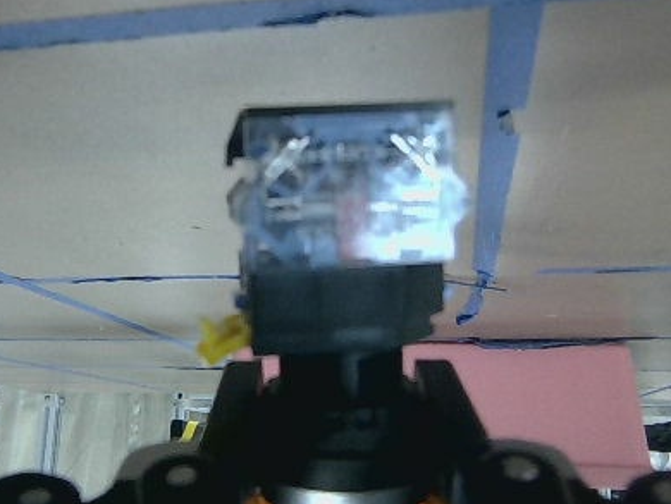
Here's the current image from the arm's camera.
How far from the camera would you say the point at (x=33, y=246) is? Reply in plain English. The camera is separated from the point at (x=33, y=246) by 340 mm.
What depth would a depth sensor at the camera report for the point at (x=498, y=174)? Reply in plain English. The z-distance from the camera to the point at (x=498, y=174) is 245 mm.
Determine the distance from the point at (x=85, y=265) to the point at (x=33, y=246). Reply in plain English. As the crow flies, the point at (x=85, y=265) to the point at (x=33, y=246) is 37 mm.
